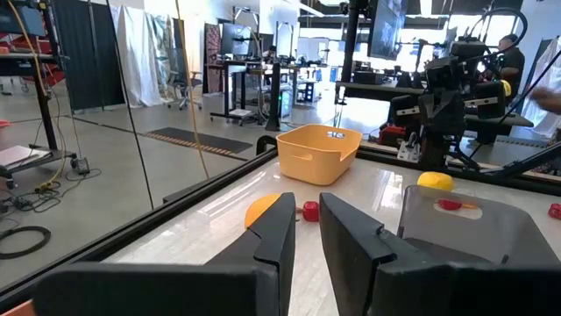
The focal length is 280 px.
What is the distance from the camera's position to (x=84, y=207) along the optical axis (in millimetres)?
2108

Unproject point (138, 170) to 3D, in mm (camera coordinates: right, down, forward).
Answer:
(-1434, 93, 2802)

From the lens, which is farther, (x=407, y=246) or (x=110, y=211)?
(x=110, y=211)

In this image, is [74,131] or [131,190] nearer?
[131,190]

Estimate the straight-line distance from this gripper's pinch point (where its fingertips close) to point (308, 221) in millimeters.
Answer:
338

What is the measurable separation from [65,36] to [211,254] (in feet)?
17.091

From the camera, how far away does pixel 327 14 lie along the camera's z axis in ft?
15.282

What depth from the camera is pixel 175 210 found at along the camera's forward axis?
438mm

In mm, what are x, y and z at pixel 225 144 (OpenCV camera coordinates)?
(-771, -228, 3847)

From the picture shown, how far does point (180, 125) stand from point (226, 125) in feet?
2.457

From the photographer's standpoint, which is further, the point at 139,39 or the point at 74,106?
the point at 139,39

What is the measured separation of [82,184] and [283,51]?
11.344 ft

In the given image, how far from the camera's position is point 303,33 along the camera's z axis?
187.12 inches

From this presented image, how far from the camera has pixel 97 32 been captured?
4.473 m

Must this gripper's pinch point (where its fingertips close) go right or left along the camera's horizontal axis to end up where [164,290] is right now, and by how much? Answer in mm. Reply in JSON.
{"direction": "left", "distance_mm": 25}

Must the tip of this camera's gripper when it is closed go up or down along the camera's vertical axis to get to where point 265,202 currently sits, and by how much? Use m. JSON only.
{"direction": "down", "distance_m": 0.037}

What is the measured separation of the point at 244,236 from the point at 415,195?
0.375 metres

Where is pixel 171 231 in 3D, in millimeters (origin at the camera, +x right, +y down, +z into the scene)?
(-157, 99, 400)

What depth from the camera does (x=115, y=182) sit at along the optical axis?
253.6cm

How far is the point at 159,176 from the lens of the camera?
272.7 centimetres

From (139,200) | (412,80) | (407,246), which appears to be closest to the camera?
(407,246)

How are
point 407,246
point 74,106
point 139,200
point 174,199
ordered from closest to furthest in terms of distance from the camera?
point 407,246 < point 174,199 < point 139,200 < point 74,106

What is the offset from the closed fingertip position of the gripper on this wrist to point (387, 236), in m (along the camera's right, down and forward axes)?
(0.016, 0.000, -0.039)

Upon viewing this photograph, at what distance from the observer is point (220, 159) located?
10.863 feet

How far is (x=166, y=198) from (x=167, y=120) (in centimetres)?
467.0

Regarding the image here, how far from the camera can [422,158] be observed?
0.681 metres

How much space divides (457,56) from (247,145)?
3432 mm
